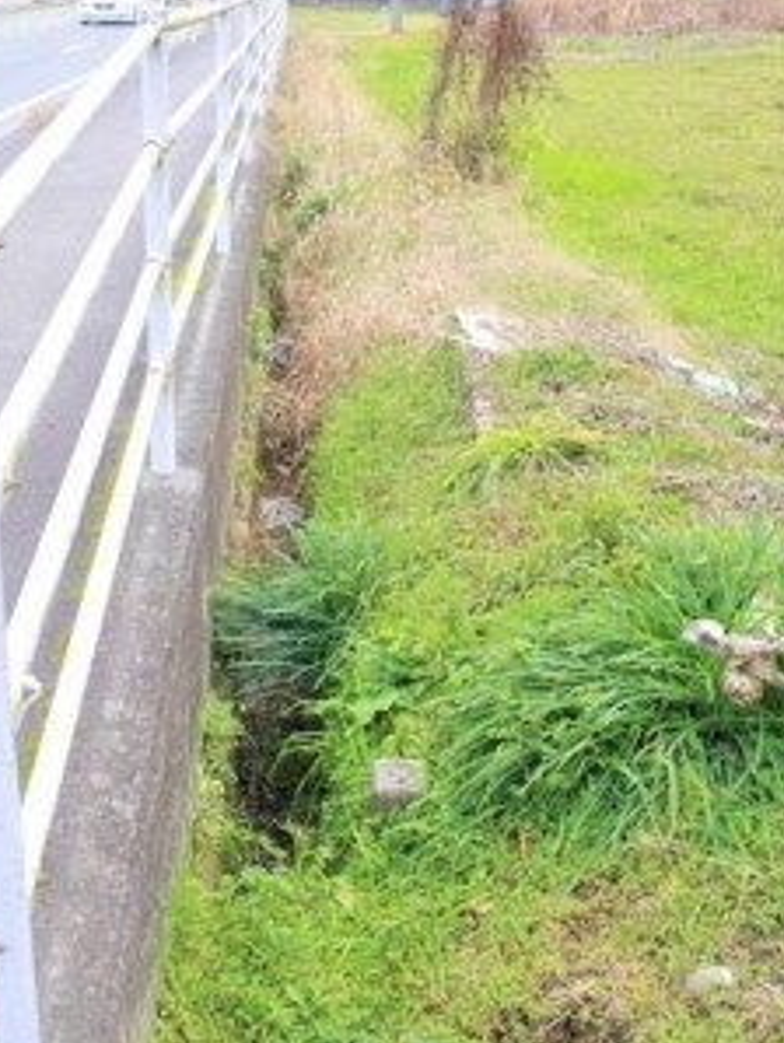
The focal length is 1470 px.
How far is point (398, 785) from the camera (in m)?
3.165
